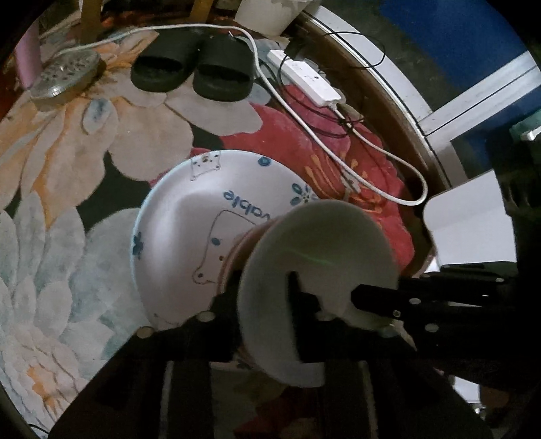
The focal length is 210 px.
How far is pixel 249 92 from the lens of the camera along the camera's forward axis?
28.7 centimetres

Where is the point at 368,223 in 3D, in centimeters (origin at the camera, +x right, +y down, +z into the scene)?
(6.1, -0.1, 12.0)

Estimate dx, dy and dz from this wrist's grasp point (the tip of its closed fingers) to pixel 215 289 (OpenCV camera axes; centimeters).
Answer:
(-4.4, 1.9, 3.2)

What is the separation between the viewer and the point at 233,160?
0.177 m

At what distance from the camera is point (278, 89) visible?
13.06 inches

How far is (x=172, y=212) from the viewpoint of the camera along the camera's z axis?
15.2 centimetres

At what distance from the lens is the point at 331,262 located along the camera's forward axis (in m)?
0.142

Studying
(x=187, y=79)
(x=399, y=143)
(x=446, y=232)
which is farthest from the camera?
(x=399, y=143)

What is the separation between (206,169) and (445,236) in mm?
401

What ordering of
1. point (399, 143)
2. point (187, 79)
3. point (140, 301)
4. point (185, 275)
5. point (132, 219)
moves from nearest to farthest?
1. point (140, 301)
2. point (185, 275)
3. point (132, 219)
4. point (187, 79)
5. point (399, 143)

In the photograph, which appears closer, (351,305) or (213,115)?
(351,305)

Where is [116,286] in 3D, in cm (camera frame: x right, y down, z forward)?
(-14.4, 5.8, 15.0)

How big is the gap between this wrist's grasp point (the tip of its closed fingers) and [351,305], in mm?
62

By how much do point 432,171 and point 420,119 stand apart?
137mm

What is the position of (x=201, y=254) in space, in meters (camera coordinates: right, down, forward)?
(-0.057, 0.025, 0.165)

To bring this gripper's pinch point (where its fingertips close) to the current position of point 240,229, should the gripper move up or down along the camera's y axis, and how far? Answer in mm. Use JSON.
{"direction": "up", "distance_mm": 31}

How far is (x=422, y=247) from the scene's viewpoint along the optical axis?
15.59 inches

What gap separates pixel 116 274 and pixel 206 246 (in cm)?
9.7

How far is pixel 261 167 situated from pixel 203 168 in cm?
5.5

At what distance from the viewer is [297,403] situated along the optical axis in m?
0.183

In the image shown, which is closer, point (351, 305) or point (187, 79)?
point (351, 305)

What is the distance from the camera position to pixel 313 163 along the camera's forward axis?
12.00 inches

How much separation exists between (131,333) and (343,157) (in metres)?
0.402

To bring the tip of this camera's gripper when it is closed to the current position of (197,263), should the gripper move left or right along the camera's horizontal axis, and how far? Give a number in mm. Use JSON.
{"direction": "left", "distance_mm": 59}

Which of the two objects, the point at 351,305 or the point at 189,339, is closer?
the point at 189,339

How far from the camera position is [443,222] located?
0.915 ft
